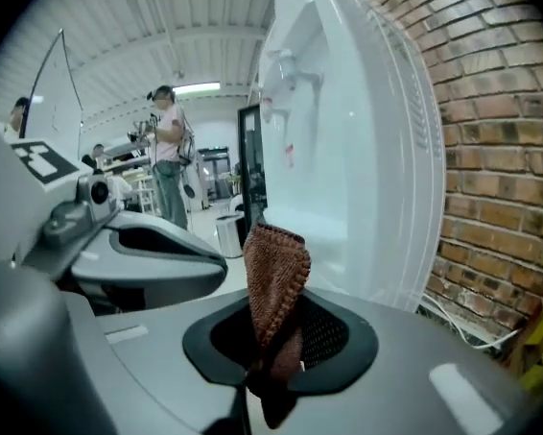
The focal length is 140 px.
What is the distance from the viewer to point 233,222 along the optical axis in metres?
1.03

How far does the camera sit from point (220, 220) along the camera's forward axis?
3.460 ft

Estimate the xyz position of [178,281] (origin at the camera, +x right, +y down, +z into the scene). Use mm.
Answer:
(-54, 37, 73)

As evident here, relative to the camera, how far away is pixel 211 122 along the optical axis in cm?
324.9

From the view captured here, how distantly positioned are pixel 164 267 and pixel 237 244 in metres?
1.05

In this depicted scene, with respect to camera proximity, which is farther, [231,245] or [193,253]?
[231,245]

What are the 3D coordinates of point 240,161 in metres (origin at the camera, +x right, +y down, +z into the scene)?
(-0.213, -0.373, 0.932)

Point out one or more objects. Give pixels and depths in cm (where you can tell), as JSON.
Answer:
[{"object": "person", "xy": [170, 157]}, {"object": "dispenser", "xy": [347, 147]}, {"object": "cloth", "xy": [275, 281], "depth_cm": 7.4}]

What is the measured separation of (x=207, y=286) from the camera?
0.09 metres

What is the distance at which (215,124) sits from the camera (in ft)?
10.83

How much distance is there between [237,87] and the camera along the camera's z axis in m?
2.63

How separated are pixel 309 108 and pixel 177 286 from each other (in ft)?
0.87

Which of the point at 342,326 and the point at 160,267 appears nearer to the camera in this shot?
the point at 342,326

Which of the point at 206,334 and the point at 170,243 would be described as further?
the point at 170,243

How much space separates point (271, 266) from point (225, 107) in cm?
427.0

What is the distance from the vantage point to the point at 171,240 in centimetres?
9.8

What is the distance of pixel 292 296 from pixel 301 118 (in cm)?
25.2

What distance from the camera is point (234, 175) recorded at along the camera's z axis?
8.672 feet
